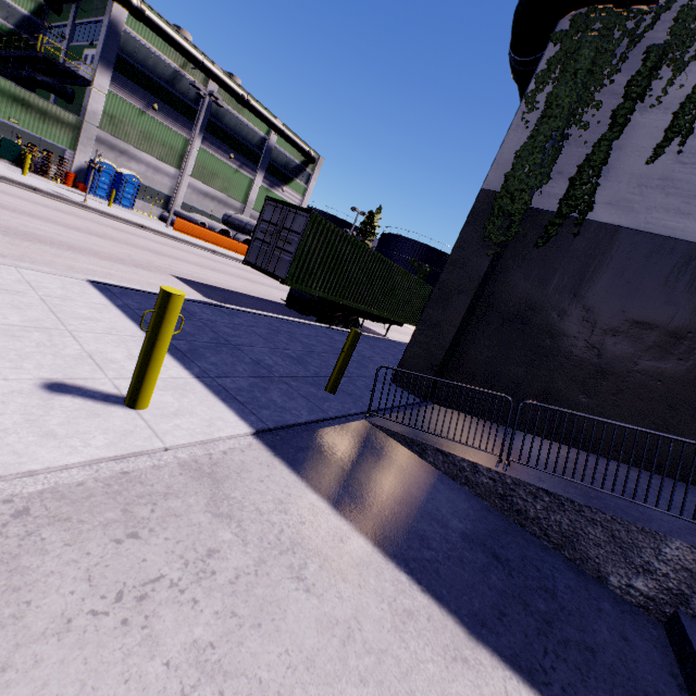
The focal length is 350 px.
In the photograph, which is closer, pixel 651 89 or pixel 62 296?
pixel 62 296

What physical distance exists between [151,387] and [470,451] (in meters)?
4.25

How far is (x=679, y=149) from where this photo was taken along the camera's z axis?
6422 millimetres

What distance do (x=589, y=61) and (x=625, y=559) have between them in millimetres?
8560

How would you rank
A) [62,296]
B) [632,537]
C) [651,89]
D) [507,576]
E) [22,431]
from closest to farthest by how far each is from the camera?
[22,431]
[507,576]
[632,537]
[62,296]
[651,89]

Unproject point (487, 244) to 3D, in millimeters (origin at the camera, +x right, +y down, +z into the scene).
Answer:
(3084, -2292, 7680)

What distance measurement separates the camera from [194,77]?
31.3 metres

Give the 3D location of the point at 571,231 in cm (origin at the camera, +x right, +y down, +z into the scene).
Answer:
(467, -244, 728)

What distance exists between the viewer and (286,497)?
3070mm

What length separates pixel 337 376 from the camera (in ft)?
19.6

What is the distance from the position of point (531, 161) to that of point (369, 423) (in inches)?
248

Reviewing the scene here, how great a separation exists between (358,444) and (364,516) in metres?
1.43

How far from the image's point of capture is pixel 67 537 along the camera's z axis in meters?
1.98

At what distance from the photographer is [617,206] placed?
6.89 metres

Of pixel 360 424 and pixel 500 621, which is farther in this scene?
pixel 360 424

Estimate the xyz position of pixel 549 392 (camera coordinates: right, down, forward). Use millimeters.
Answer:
(4230, 924, 7297)

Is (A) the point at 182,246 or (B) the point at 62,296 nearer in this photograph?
(B) the point at 62,296

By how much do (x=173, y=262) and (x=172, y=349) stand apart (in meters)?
10.7

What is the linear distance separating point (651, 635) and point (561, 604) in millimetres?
1021

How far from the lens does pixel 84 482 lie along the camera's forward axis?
7.77 feet

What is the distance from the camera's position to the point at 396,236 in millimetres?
59719

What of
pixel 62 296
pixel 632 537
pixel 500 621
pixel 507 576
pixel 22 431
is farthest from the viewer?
pixel 62 296

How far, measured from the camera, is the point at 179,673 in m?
1.61
